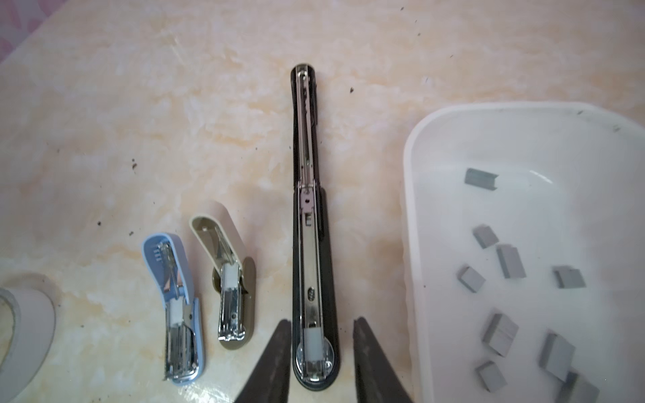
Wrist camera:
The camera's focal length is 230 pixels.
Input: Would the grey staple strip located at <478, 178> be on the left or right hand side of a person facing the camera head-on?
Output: left
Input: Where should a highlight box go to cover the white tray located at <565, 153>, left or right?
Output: right
